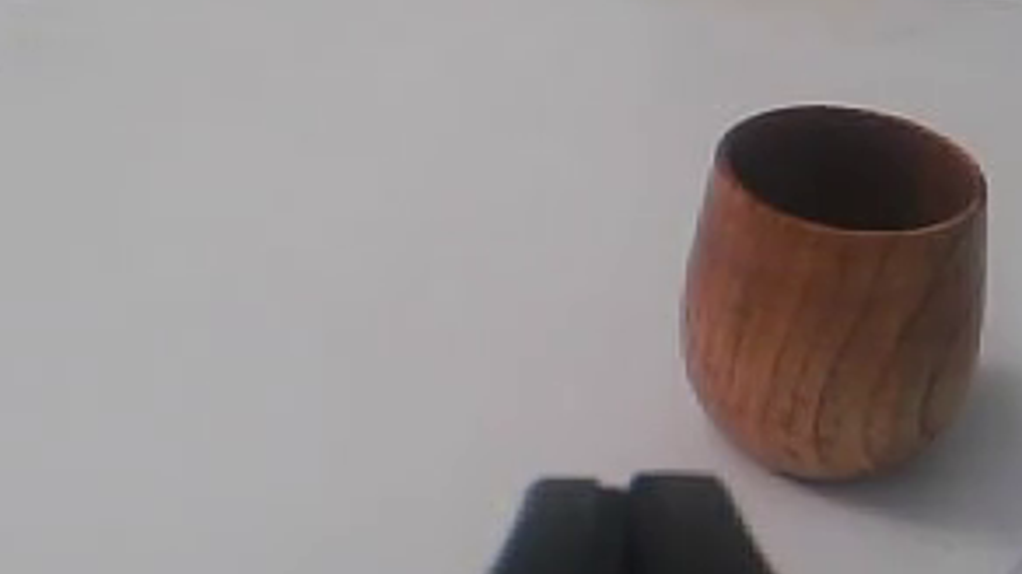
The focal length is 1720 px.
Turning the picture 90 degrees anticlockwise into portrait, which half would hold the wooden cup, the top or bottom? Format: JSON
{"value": "top"}
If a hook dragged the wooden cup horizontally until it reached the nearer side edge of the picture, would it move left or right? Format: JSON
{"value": "right"}
